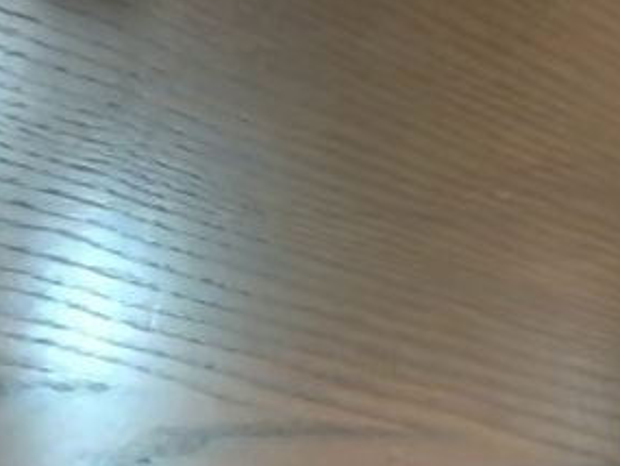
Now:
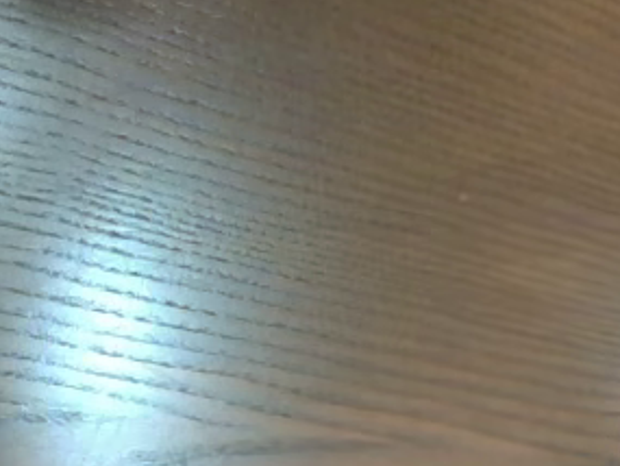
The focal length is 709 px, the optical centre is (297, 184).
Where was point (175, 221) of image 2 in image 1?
[221, 199]
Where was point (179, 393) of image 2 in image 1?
[205, 370]
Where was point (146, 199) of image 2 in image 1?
[195, 176]
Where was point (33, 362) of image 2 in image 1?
[67, 331]
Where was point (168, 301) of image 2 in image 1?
[205, 278]
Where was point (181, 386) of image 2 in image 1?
[208, 363]
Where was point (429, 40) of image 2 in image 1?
[488, 37]
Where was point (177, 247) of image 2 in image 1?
[220, 225]
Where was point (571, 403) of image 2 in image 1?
[581, 403]
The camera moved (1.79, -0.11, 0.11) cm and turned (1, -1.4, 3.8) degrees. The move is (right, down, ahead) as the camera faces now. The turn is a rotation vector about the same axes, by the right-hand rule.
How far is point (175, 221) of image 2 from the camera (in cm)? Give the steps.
In image 1: (221, 199)
Lens distortion: small
With the camera's turn undone = (221, 199) rotated by (-1, 1.4, -3.8) degrees = (240, 216)
Parallax in x = 240 − 175 = 65 px
Pixels from centre = 240 − 297 = -57 px
Depth = (focal length × move right − pixels from centre × move ahead) ÷ parallax = (709 × 1.79 − (-57) × 0.11) ÷ 65 = (1269.11 − (-6.27)) ÷ 65 = 1275.38 ÷ 65 = 19.6 cm
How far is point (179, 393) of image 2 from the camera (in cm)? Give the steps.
In image 1: (205, 370)
Lens distortion: small
With the camera's turn undone = (205, 370) rotated by (-1, 1.4, -3.8) degrees = (235, 388)
Parallax in x = 235 − 179 = 56 px
Pixels from centre = 235 − 297 = -62 px
Depth = (focal length × move right − pixels from centre × move ahead) ÷ parallax = (709 × 1.79 − (-62) × 0.11) ÷ 56 = (1269.11 − (-6.82)) ÷ 56 = 1275.93 ÷ 56 = 22.8 cm
